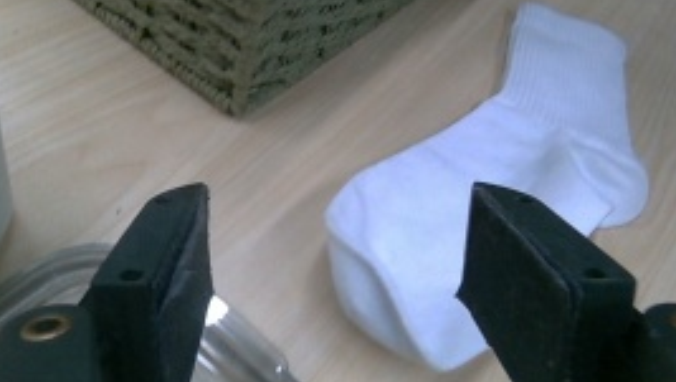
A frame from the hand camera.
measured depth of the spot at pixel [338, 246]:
7 inches
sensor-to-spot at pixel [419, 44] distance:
12 inches
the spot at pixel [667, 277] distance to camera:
10 inches
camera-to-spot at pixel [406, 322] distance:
6 inches
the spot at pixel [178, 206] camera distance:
4 inches
